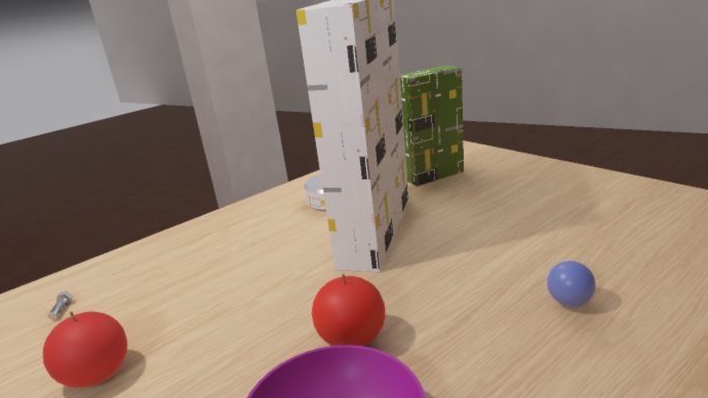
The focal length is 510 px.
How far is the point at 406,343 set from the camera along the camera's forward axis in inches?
18.85

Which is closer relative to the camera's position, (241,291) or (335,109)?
(335,109)

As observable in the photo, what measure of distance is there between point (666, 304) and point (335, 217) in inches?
13.57

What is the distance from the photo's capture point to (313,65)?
51.2 cm

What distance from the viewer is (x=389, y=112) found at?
2.086 feet

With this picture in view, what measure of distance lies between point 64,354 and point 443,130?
586mm

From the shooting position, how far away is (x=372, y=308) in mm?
455

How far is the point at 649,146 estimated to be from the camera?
257.9 centimetres

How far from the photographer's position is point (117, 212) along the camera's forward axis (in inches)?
100.94

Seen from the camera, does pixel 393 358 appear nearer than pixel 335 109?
Yes

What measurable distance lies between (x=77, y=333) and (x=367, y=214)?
0.302m

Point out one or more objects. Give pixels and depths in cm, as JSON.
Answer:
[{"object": "bolt", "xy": [61, 304], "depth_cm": 59.2}, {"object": "box", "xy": [357, 122], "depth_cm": 52.5}, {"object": "ball", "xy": [571, 283], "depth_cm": 47.7}]

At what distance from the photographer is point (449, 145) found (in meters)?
0.818

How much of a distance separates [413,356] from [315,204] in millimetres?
353

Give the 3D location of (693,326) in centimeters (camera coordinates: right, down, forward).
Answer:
(30.5, 11.5, 45.5)

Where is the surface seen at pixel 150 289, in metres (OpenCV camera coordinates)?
(-0.247, 0.110, 0.619)

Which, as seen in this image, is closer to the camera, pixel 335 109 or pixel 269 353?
pixel 269 353

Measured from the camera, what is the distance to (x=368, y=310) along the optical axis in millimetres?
452
